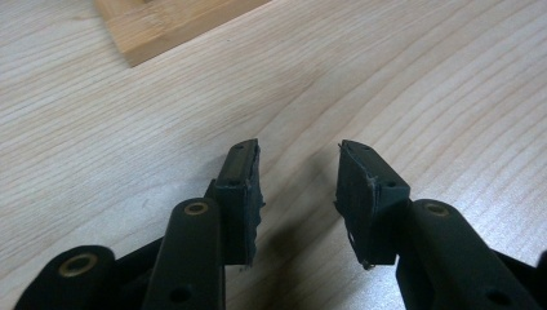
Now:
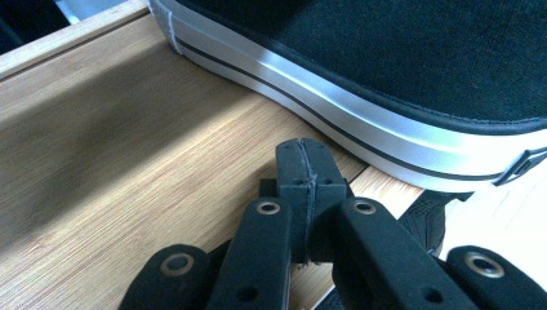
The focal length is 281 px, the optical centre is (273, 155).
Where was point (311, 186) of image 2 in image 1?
moved
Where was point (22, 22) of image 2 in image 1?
out of view
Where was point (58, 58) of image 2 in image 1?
out of view
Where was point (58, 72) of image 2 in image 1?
out of view
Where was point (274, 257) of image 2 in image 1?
on the gripper
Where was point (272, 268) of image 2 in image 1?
on the gripper
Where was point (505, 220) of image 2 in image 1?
out of view
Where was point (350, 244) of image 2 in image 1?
on the gripper
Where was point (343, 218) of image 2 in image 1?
on the gripper
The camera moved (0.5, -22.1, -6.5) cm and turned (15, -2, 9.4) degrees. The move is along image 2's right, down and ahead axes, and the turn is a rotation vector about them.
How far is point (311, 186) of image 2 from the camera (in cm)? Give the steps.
In image 1: it moved, so can't triangulate
Depth ≈ 7.5 cm
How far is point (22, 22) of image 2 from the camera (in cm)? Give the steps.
In image 1: out of view, so can't triangulate
Depth ≈ 115.4 cm
